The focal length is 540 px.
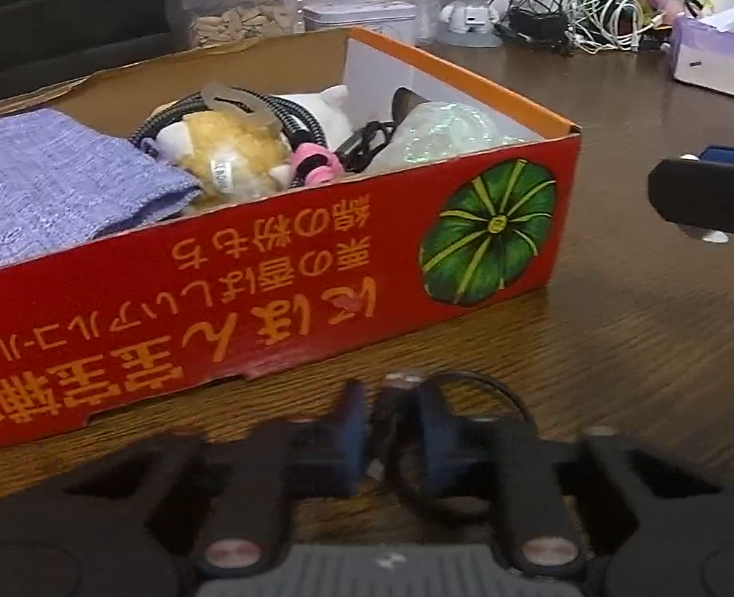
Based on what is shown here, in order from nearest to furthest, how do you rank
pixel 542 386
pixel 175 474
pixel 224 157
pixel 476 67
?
pixel 175 474 → pixel 542 386 → pixel 224 157 → pixel 476 67

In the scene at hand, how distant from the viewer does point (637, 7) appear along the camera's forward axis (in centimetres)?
60.5

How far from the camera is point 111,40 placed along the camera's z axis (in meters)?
0.416

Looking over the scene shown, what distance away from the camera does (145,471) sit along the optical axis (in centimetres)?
8.3

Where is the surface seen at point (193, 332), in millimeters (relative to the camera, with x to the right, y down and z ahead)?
(-53, 11, 160)

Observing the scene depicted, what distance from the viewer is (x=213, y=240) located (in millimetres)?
144

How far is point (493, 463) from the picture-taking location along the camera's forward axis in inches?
3.47

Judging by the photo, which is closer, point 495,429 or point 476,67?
point 495,429

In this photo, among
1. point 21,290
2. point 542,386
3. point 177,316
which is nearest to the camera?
point 21,290

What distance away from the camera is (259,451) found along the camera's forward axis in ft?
0.295

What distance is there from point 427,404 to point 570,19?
2.227 feet

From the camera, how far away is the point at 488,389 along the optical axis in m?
0.180

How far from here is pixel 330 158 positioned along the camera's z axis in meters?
0.210

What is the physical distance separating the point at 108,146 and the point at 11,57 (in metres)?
0.322

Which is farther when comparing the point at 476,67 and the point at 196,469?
the point at 476,67

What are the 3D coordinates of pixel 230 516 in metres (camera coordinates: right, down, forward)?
(-0.019, 0.030, 0.070)

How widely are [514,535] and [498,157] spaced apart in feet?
0.431

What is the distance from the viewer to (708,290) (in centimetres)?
21.7

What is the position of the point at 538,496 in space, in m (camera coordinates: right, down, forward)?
(0.025, 0.029, 0.073)

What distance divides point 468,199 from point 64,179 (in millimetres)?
153

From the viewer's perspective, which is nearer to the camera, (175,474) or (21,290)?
(175,474)

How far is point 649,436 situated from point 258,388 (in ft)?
0.440

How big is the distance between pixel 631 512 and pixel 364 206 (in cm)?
11.5
